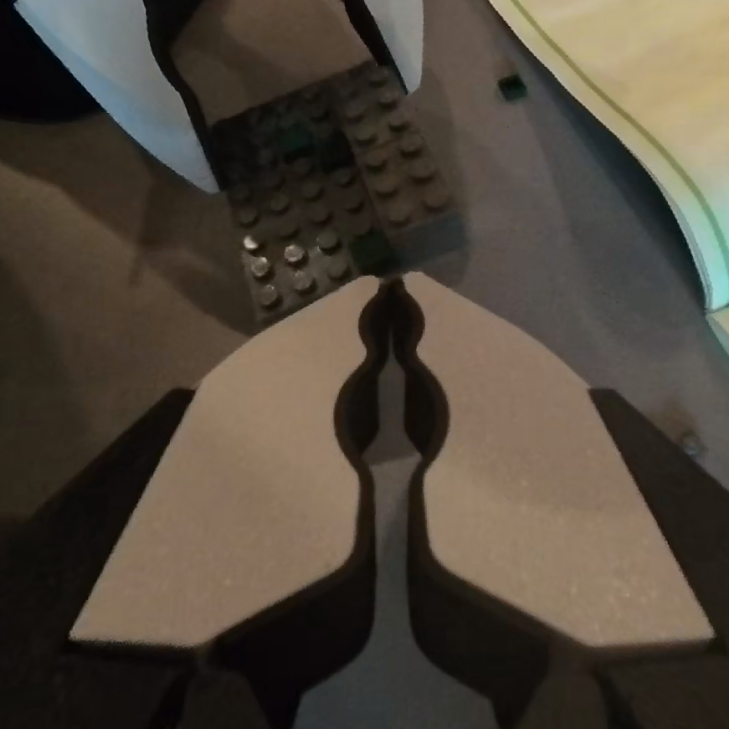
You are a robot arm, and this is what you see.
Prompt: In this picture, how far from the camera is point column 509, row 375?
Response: 97 mm

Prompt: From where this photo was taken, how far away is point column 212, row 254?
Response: 231 mm

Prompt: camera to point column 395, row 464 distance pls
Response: 200 mm

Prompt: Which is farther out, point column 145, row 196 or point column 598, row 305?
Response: point column 145, row 196

